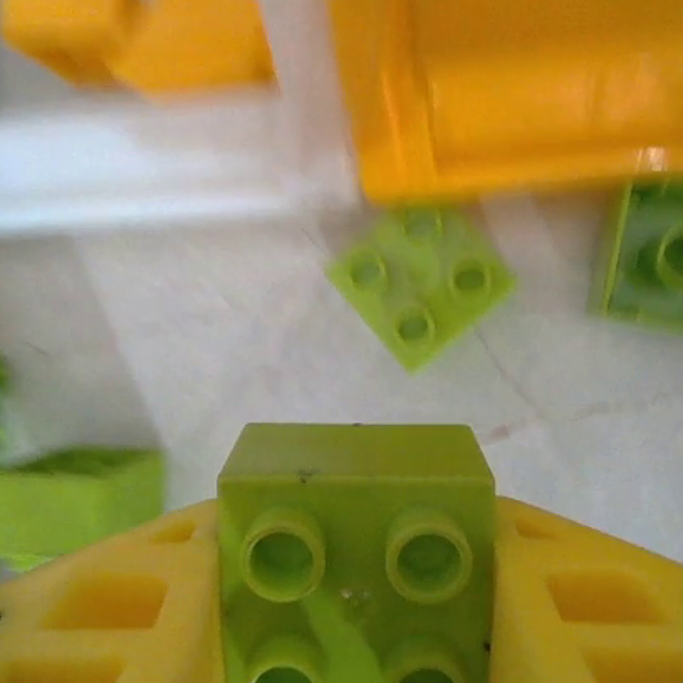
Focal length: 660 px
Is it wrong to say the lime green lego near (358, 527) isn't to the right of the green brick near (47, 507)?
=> yes
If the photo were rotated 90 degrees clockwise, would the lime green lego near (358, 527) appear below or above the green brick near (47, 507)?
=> below
